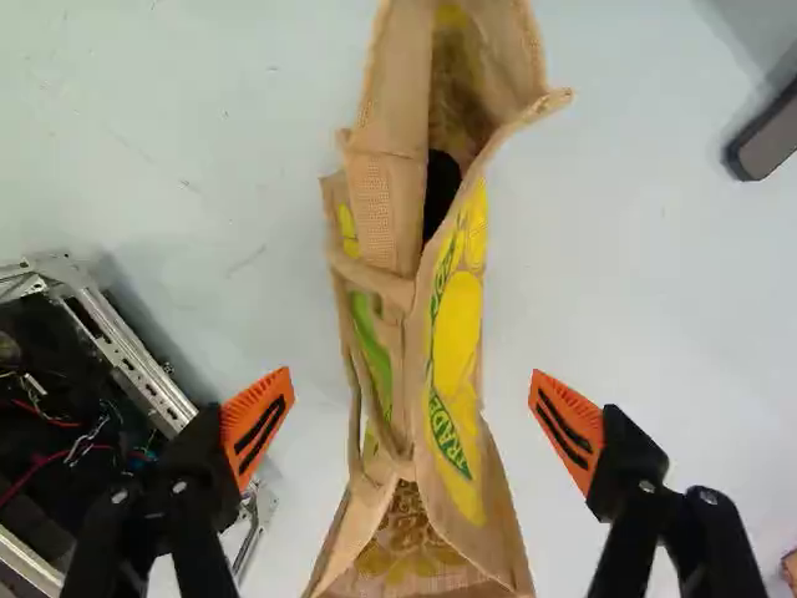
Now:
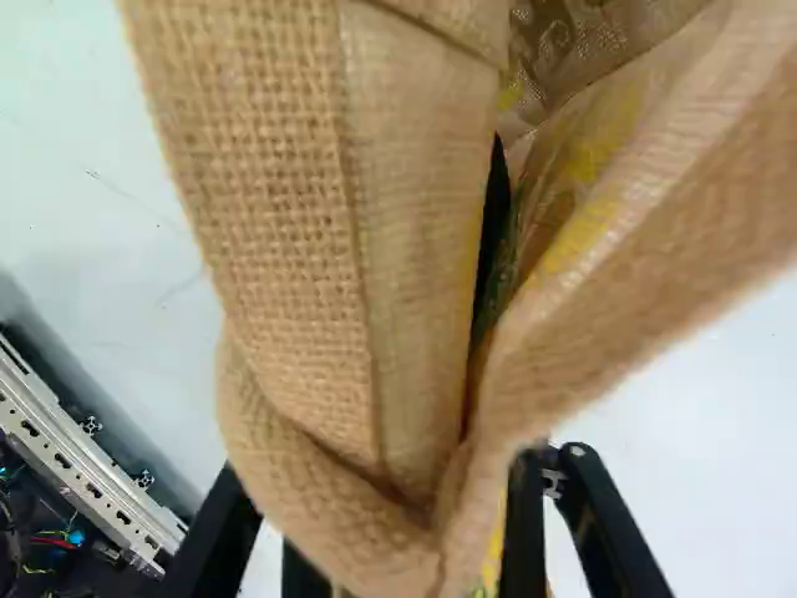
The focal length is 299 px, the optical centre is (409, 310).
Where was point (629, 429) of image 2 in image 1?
[560, 365]
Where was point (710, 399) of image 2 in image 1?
[616, 341]
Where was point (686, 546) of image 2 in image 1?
hidden
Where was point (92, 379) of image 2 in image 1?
[167, 334]
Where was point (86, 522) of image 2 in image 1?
[162, 440]
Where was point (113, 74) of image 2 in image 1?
[207, 118]
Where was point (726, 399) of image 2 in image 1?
[628, 341]
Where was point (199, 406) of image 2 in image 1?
[249, 353]
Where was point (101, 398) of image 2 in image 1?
[172, 349]
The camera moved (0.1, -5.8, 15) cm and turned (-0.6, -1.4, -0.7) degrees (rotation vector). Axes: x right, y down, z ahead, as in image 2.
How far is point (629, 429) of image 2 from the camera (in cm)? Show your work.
Match in image 1: (560, 365)
Lens distortion: small
Without the rotation = (560, 365) rotated by (0.6, 1.4, 0.7) degrees = (568, 364)
Disparity in y = 364 − 429 = -65 px
Pixels from centre = 364 − 310 = 54 px
Depth = (focal length × move down − pixels from centre × move ahead) ÷ disparity = (299 × (-5.8) − 54 × 15) ÷ (-65) = (-1734.2 − 810) ÷ (-65) = -2544.2 ÷ (-65) = 39.1 cm
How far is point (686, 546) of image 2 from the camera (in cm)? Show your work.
Match in image 1: hidden, so can't triangulate
Depth by eye ≈ 47.4 cm
